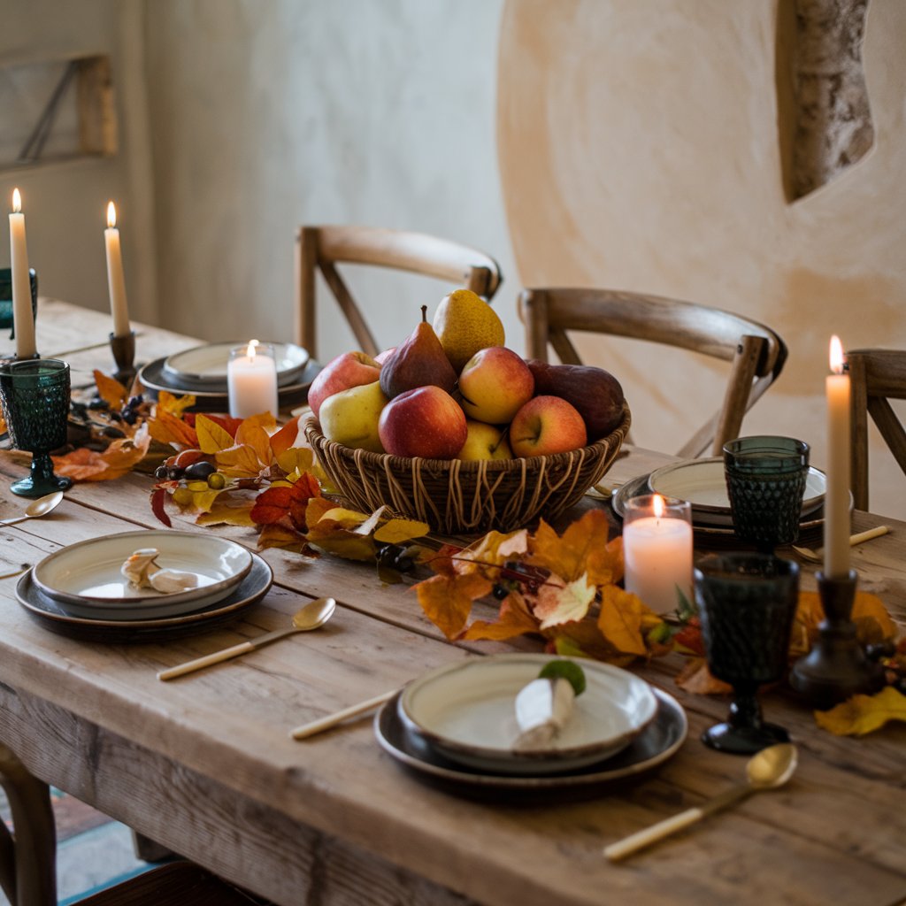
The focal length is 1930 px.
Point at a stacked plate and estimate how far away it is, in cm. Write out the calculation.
Position in the image: (487, 727)
Edge pixels: (375, 725), (685, 730)
Size in pixels = √((685 − 375)² + (730 − 725)²) = 310 px
Actual size ≈ 26.9 cm
Distance = focal length × actual size / size in pixels = 1930 × 26.9 / 310 = 167.5 cm
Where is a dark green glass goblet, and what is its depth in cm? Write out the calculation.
Position in the image: (746, 638)
Edge pixels: (744, 754), (748, 553)
Size in pixels = √((748 − 744)² + (754 − 553)²) = 201 px
Actual size ≈ 17.2 cm
Distance = focal length × actual size / size in pixels = 1930 × 17.2 / 201 = 165.2 cm
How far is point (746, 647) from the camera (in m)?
1.643
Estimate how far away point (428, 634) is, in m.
1.942
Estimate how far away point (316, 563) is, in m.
2.156
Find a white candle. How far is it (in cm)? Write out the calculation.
Position in the image: (837, 466)
Edge pixels: (837, 338), (837, 575)
Size in pixels = 575 − 338 = 237 px
Actual size ≈ 20.5 cm
Distance = focal length × actual size / size in pixels = 1930 × 20.5 / 237 = 166.9 cm
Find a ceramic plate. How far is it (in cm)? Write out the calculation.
Position in the image: (534, 786)
Edge pixels: (399, 762), (679, 748)
Size in pixels = √((679 − 399)² + (762 − 748)²) = 280 px
Actual size ≈ 23.6 cm
Distance = focal length × actual size / size in pixels = 1930 × 23.6 / 280 = 162.7 cm
